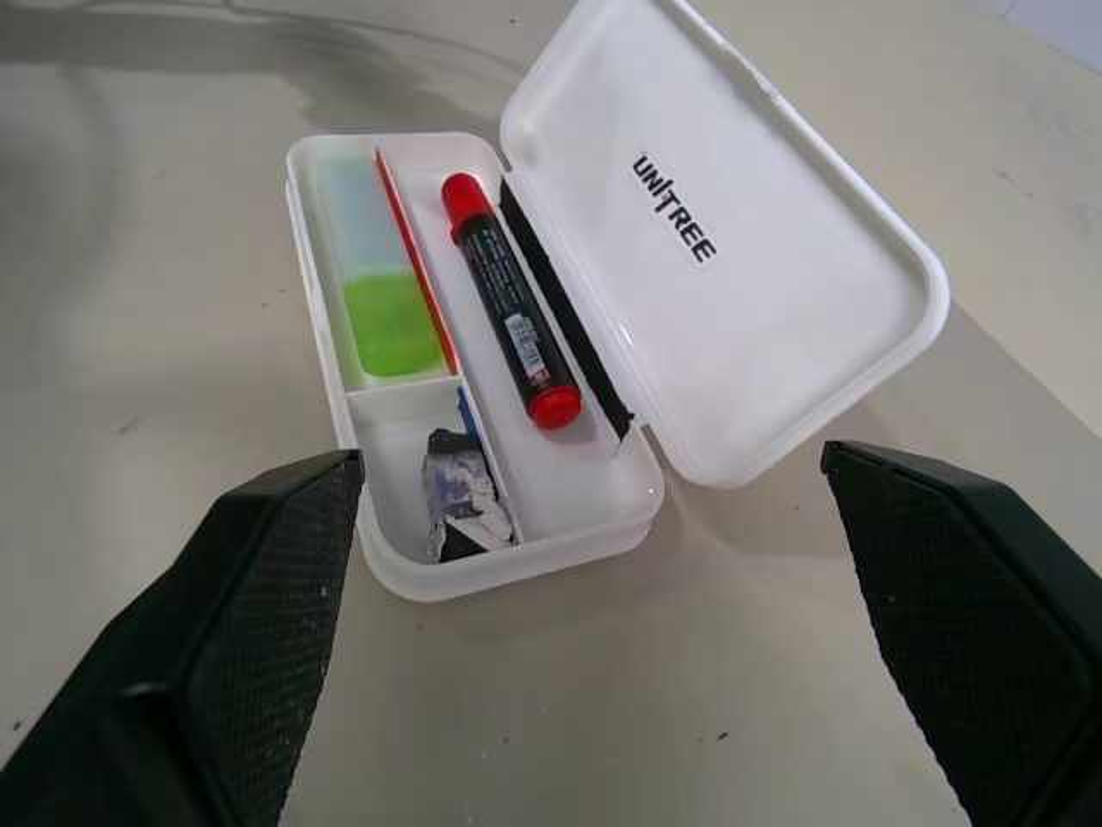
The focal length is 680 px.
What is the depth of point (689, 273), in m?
0.205
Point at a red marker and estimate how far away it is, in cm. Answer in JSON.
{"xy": [538, 362], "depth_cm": 21.1}
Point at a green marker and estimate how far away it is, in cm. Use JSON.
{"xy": [384, 300], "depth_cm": 22.1}
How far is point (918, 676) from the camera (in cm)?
7.7
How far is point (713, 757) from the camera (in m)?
0.153
